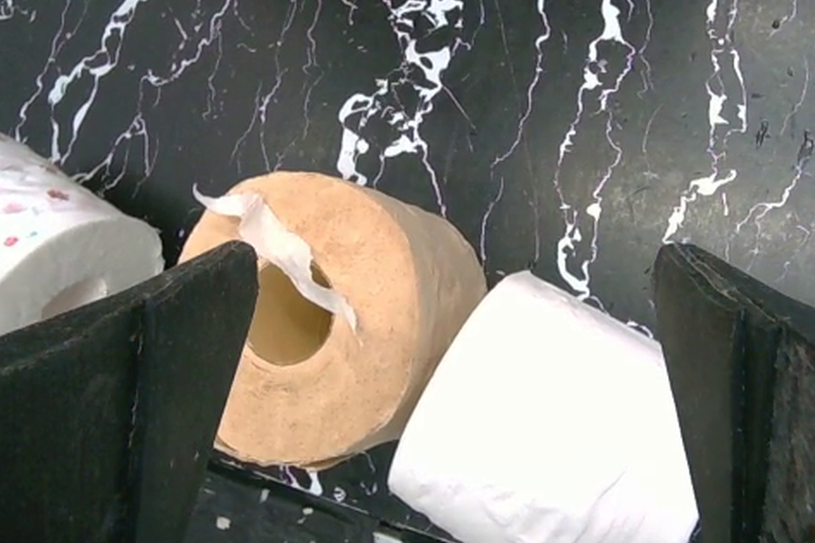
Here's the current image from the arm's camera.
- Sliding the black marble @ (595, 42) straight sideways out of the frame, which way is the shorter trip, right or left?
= right
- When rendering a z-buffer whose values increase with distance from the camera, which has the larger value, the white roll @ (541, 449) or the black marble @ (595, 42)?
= the black marble
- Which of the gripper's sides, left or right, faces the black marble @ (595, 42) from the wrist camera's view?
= right
